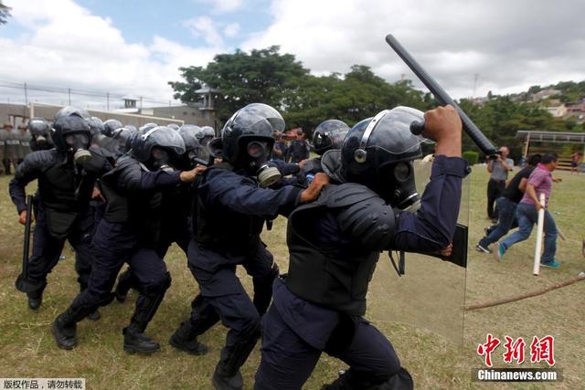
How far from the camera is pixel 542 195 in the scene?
6316 millimetres

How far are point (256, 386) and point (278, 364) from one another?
0.22 meters

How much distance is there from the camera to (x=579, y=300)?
5.25 metres

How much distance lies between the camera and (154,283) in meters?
3.43

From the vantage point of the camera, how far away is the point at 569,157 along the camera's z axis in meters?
39.1

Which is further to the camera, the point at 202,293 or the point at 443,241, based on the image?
the point at 202,293

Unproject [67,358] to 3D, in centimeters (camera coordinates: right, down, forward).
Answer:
(-197, 143, 350)

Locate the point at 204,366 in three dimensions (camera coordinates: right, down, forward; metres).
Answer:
(-0.76, 1.48, 3.45)

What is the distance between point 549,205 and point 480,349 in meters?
11.6

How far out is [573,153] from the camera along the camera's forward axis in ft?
124

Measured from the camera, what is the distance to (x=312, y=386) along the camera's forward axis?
3270 mm

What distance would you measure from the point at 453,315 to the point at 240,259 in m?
1.68

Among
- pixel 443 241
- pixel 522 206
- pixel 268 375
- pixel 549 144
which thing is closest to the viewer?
pixel 443 241

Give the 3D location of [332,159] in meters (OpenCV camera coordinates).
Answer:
(0.22, -0.20, 2.20)

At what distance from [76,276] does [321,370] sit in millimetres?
3724

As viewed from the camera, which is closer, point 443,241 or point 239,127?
point 443,241

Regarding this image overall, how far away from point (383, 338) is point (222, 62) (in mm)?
43836

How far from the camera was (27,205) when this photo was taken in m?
4.37

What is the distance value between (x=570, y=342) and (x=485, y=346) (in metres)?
0.99

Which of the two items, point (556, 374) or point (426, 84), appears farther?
point (556, 374)

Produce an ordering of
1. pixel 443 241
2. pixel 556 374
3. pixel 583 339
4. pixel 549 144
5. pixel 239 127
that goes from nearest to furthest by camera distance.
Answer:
pixel 443 241 → pixel 239 127 → pixel 556 374 → pixel 583 339 → pixel 549 144

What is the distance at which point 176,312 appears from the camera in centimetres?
444

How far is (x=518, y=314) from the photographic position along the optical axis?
188 inches
